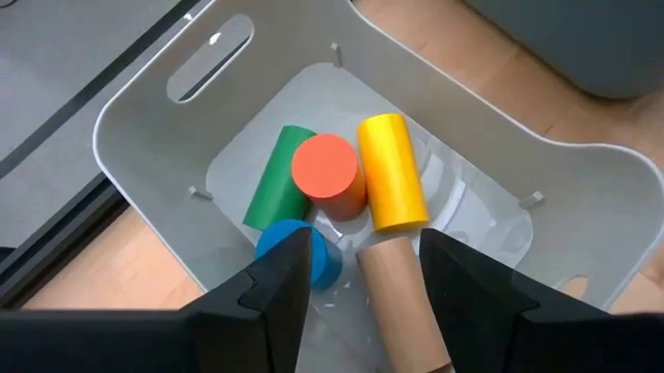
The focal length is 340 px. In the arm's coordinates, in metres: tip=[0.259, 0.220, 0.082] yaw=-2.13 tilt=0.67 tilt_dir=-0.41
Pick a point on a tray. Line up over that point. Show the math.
Tray: pixel (136, 136)
Spot straight below the gripper: (370, 265)
Error right in the image ≈ -0.113 m
Error up in the image ≈ 0.062 m
Image right, in the arm's axes = (cos(yaw), sin(yaw)) = (cos(-2.13), sin(-2.13)) = (-0.531, -0.848)
Image up, in the arm's axes = (-sin(yaw), cos(yaw)) = (0.848, -0.531)
Move = error right × image right + error up × image up = -0.113 × (-0.531, -0.848) + 0.062 × (0.848, -0.531) = (0.113, 0.063) m
Target = tip + move = (0.259, 0.220) + (0.113, 0.063) = (0.372, 0.283) m
Length of the move = √(0.113² + 0.063²) = 0.129 m
Lined up already (within 0.02 m)? 0.129 ≥ 0.02, so no
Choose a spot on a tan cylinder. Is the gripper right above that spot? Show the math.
Tan cylinder: pixel (399, 302)
Spot straight below the gripper: (370, 265)
Error right in the image ≈ 0.014 m
Error up in the image ≈ -0.016 m
Image right, in the arm's axes = (cos(yaw), sin(yaw)) = (cos(-2.13), sin(-2.13)) = (-0.531, -0.848)
Image up, in the arm's axes = (-sin(yaw), cos(yaw)) = (0.848, -0.531)
Move = error right × image right + error up × image up = 0.014 × (-0.531, -0.848) + (-0.016) × (0.848, -0.531) = (-0.021, -0.003) m
Target = tip + move = (0.259, 0.220) + (-0.021, -0.003) = (0.238, 0.217) m
Length of the move = √((-0.021)² + (-0.003)²) = 0.021 m
Lined up (within 0.02 m)? 0.021 ≥ 0.02, so no
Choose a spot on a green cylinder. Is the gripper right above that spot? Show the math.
Green cylinder: pixel (272, 184)
Spot straight below the gripper: (370, 265)
Error right in the image ≈ -0.051 m
Error up in the image ≈ 0.044 m
Image right, in the arm's axes = (cos(yaw), sin(yaw)) = (cos(-2.13), sin(-2.13)) = (-0.531, -0.848)
Image up, in the arm's axes = (-sin(yaw), cos(yaw)) = (0.848, -0.531)
Move = error right × image right + error up × image up = -0.051 × (-0.531, -0.848) + 0.044 × (0.848, -0.531) = (0.064, 0.020) m
Target = tip + move = (0.259, 0.220) + (0.064, 0.020) = (0.323, 0.240) m
Length of the move = √(0.064² + 0.020²) = 0.067 m
Lined up (within 0.02 m)? 0.067 ≥ 0.02, so no
